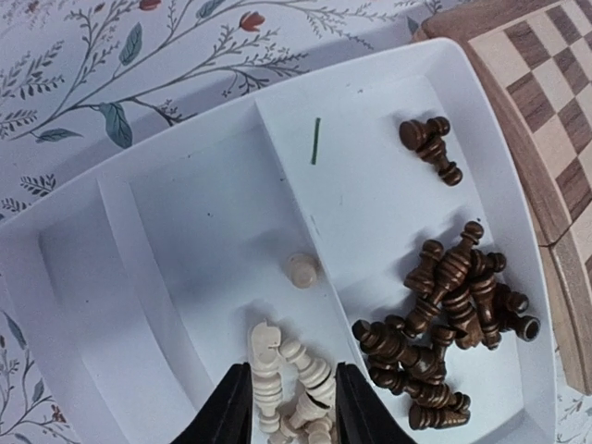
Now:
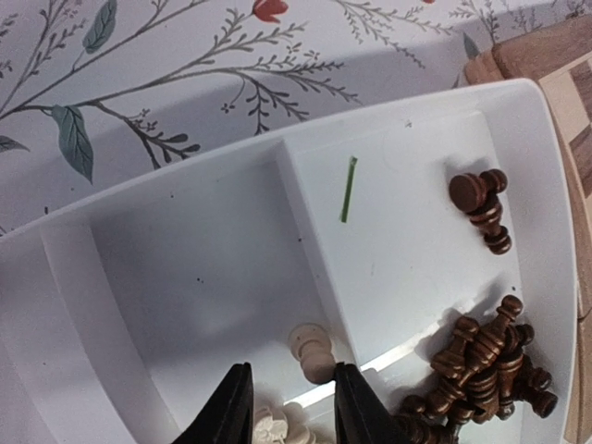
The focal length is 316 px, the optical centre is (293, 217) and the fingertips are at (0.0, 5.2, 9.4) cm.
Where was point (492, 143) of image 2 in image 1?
[438, 100]
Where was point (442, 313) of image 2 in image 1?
[409, 238]
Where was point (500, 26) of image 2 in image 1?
[443, 6]
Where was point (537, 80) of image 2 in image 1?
[466, 40]
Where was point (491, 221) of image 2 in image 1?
[436, 155]
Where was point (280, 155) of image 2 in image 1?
[259, 116]
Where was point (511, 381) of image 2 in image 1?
[490, 305]
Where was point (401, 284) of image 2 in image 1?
[368, 212]
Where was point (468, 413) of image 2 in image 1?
[450, 334]
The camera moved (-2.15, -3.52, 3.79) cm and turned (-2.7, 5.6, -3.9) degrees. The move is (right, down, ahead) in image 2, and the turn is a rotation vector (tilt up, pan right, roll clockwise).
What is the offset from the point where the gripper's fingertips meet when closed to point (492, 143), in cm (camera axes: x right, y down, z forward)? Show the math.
Match in image 1: (438, 100)
Lens distortion: too large to triangulate
Depth by eye ≈ 12.5 cm
Right of the camera ≈ 9.3 cm
Down from the camera ≈ -3.4 cm
Offset = (right, down, depth) − fingertips = (9.3, -3.4, 12.5) − (0.0, 5.2, 9.4) = (9.3, -8.6, 3.1) cm
If I closed now, would that point be between the fingertips? no
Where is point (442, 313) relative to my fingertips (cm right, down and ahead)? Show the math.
Match in image 1: (409, 238)
Lens distortion: too large to triangulate
Depth by eye ≈ 12.4 cm
Right of the camera ≈ 6.6 cm
Down from the camera ≈ 4.2 cm
Offset = (right, down, depth) − fingertips = (6.6, 4.2, 12.4) − (0.0, 5.2, 9.4) = (6.6, -1.0, 3.0) cm
If I closed now, would that point be between the fingertips? no
